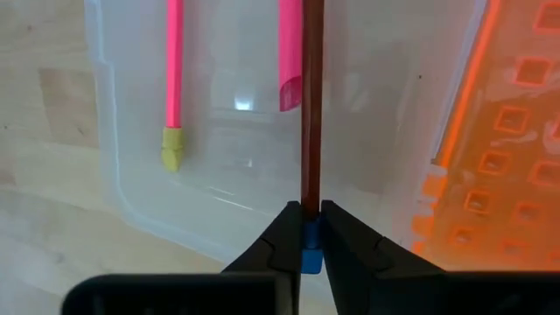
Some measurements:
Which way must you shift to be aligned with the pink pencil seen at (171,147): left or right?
left
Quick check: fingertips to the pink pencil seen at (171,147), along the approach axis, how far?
1.8 inches
